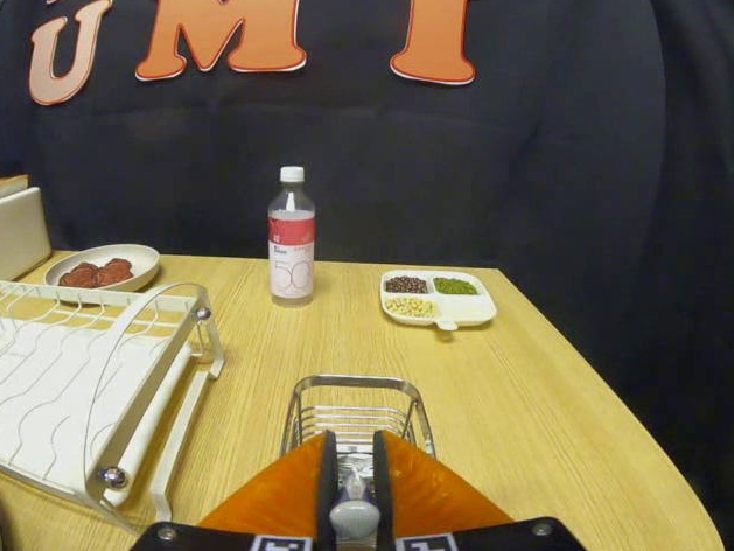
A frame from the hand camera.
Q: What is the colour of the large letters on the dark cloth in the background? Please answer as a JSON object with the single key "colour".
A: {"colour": "orange"}
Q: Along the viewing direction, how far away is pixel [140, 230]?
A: 67.8 cm
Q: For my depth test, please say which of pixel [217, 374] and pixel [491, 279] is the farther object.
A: Pixel [491, 279]
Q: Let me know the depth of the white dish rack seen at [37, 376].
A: 25.8 cm
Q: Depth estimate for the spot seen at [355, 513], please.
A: 8.3 cm
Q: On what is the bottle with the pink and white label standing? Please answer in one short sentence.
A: The bottle is standing on a wooden table.
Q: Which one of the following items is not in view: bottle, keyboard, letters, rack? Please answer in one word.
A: Keyboard
